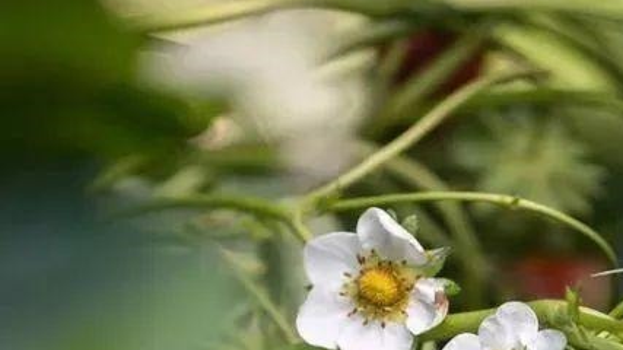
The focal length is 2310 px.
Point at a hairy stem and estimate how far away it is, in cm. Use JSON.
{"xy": [477, 199], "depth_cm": 40.4}
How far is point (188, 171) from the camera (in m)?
0.479
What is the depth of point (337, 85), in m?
0.525
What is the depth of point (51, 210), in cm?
29.6
